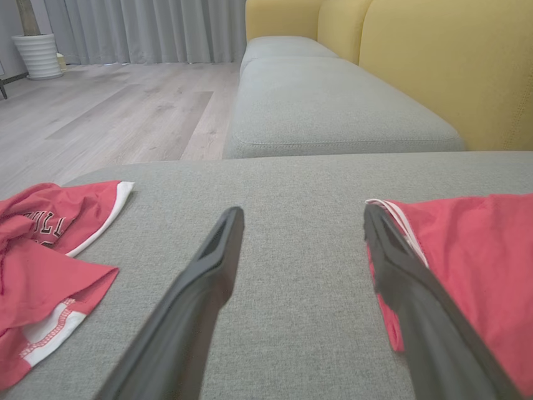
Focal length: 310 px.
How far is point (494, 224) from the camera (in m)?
0.272
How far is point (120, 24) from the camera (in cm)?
324.5
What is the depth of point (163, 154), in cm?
136.4
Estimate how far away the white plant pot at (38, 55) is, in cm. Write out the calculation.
True span ≈ 27.6 cm
Edge pixels: (23, 59), (56, 51)
Apparent span = √((56 - 23)² + (59 - 51)²) = 34 px
Depth = focal length · true span / apparent span = 310 · 27.6 / 34 = 251.6 cm
